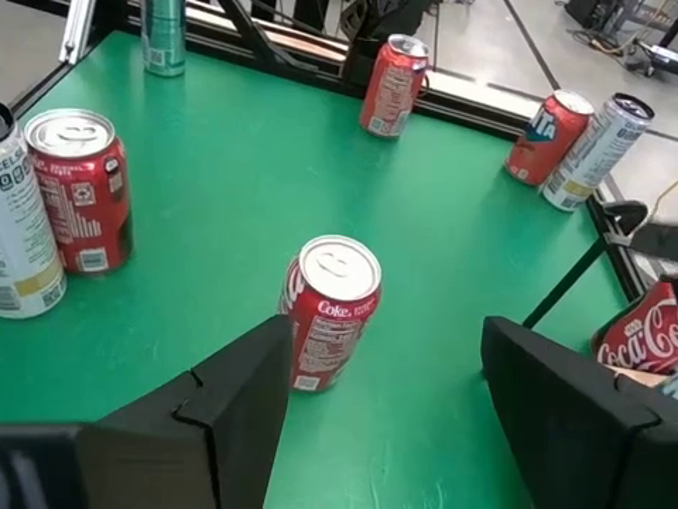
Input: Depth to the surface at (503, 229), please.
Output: Depth: 0.579 m.
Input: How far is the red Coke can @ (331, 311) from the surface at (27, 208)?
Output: About 0.201 m, straight-line.
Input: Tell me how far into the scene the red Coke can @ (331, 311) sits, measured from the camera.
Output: The camera is 0.284 m from the red Coke can @ (331, 311).
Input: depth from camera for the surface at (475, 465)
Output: 0.362 m or so.
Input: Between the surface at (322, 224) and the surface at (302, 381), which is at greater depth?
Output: The surface at (322, 224) is more distant.
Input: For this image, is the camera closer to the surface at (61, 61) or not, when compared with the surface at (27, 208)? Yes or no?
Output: no
